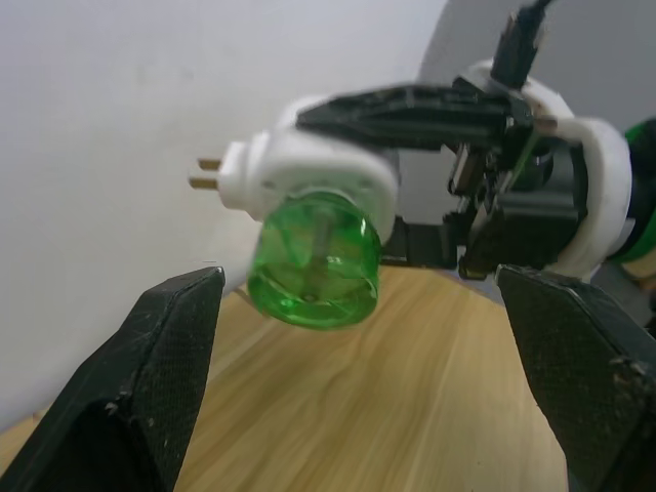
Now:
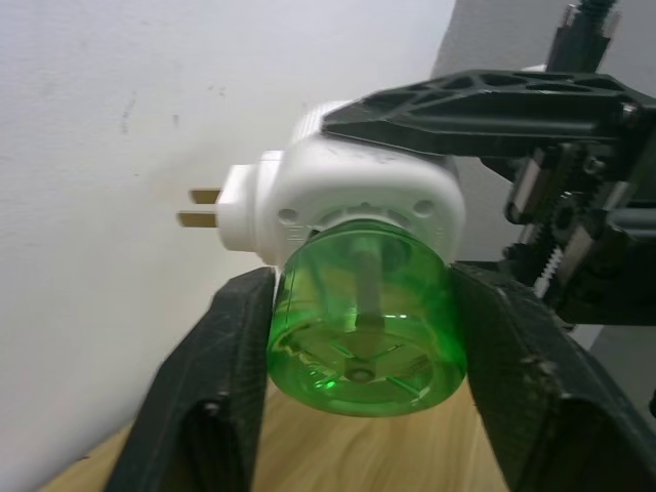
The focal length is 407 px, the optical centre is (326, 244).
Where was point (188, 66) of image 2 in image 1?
[197, 25]
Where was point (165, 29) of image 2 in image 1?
out of view
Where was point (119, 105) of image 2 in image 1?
[133, 60]
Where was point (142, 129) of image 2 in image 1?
[153, 85]
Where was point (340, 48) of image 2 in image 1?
[341, 15]
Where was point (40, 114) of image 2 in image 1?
[62, 65]
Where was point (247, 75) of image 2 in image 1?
[252, 37]
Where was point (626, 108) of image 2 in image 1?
moved
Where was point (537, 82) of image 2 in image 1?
moved
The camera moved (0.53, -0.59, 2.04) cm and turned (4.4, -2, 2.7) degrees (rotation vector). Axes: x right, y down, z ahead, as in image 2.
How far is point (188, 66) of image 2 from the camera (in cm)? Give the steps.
Same point in image 1: (197, 25)
Lens distortion: small
With the camera's turn undone = (197, 25) rotated by (-4.4, 2, -2.7) degrees = (208, 71)
Parallax in x = 208 - 188 = 20 px
Pixels from centre = 208 - 326 = -118 px
Depth = (focal length × move right - pixels from centre × move ahead) / parallax = (407 × 0.53 - (-118) × 2.04) / 20 = (215.71 - (-240.72)) / 20 = 456.43 / 20 = 22.8 cm
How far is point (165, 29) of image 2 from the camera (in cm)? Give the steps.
Same point in image 1: out of view, so can't triangulate
Estimated depth ≈ 20.6 cm
